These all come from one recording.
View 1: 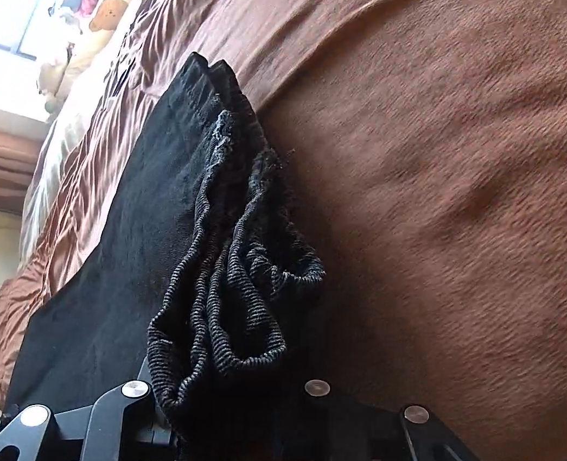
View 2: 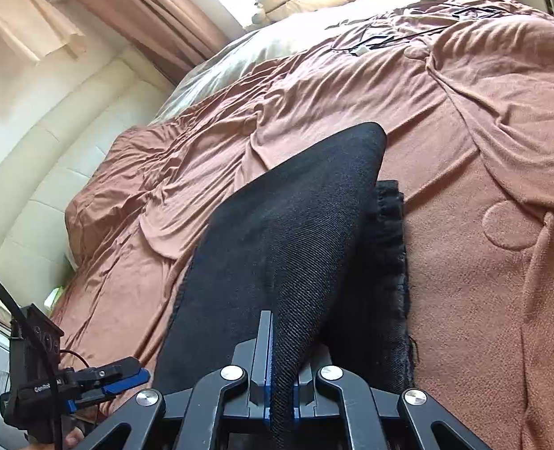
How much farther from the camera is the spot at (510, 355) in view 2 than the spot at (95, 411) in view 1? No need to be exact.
55 millimeters
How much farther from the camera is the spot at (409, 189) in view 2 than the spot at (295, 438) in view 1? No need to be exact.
187 millimeters
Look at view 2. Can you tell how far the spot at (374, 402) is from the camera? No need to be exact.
60 millimeters
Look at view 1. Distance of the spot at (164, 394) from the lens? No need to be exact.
72 millimeters
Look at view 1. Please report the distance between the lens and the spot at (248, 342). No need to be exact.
87 millimeters
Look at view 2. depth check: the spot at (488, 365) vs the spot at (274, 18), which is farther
the spot at (274, 18)
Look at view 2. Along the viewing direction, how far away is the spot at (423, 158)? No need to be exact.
266 millimeters
